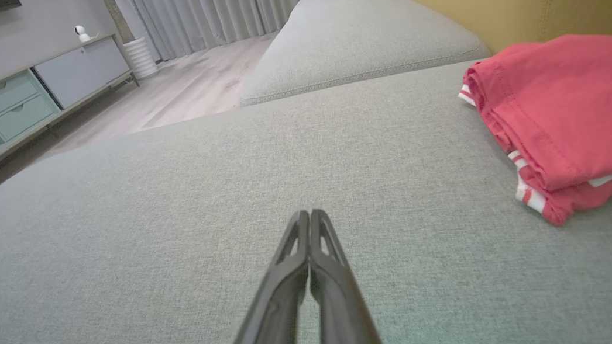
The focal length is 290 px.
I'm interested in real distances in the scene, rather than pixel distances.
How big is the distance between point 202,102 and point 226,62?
102.3 cm

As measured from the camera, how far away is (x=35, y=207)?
348mm

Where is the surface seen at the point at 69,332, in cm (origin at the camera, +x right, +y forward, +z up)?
(-16.9, 19.1, -11.4)

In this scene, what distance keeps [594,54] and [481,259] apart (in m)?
0.172

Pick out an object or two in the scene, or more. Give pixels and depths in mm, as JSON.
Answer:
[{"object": "garment", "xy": [575, 109], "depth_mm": 187}, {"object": "low TV cabinet", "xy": [20, 109], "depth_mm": 1783}]

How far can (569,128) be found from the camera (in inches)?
7.09

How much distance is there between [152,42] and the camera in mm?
3715

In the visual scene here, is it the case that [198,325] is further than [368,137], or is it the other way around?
[368,137]

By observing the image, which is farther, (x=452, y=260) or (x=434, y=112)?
(x=434, y=112)

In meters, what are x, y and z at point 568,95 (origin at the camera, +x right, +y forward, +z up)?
(0.180, 0.195, 0.053)

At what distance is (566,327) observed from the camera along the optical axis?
0.127 m

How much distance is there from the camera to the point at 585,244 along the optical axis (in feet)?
0.501

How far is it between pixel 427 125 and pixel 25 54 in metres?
3.030

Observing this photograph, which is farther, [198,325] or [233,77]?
[233,77]

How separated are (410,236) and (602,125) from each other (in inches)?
5.31

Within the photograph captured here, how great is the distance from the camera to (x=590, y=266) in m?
0.144

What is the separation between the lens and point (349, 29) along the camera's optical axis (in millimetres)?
751

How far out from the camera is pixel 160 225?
24.8 centimetres
